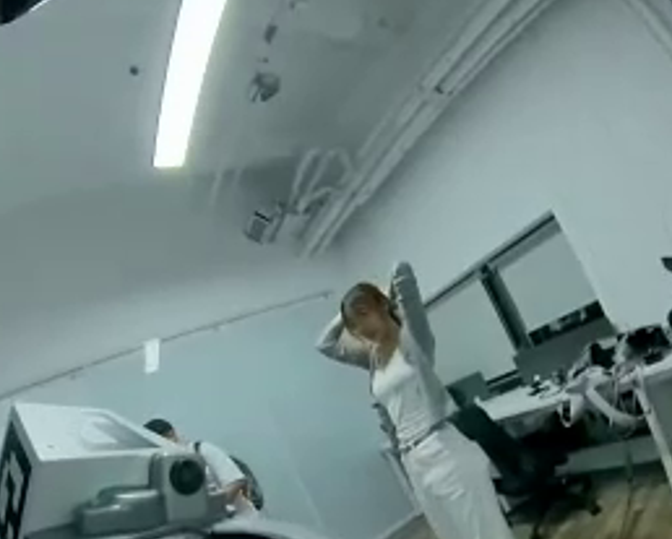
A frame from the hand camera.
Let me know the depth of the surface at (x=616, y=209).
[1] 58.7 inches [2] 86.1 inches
[2]
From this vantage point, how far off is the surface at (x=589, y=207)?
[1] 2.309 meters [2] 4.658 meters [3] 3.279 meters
[1]
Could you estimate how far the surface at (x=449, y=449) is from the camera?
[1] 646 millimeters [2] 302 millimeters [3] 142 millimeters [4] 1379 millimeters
[4]
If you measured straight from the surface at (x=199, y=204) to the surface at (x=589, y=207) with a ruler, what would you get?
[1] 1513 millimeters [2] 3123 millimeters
[2]
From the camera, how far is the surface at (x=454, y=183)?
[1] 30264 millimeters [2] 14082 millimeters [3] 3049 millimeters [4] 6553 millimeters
[3]
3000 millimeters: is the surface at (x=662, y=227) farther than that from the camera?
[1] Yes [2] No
[2]
